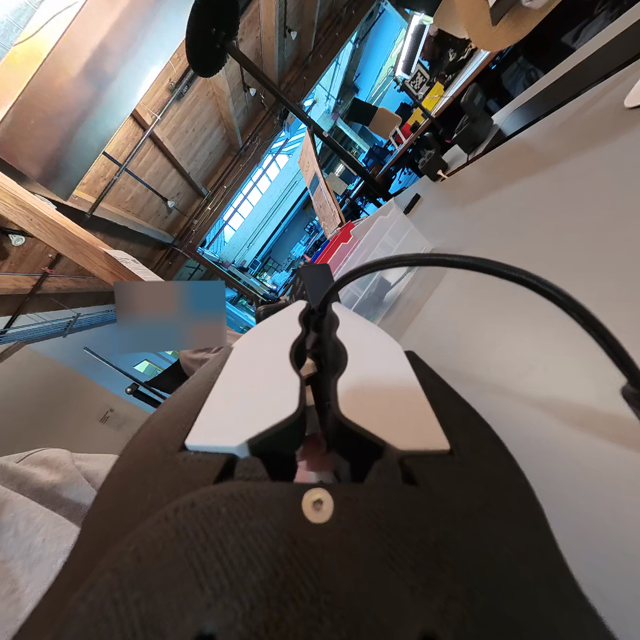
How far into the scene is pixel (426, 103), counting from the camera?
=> ~2.24 m
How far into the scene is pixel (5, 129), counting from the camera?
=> ~1.72 m
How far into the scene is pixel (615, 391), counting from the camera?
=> ~0.13 m
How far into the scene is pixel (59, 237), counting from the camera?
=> ~1.67 m
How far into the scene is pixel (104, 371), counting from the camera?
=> ~3.81 m
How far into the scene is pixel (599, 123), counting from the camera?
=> ~0.27 m
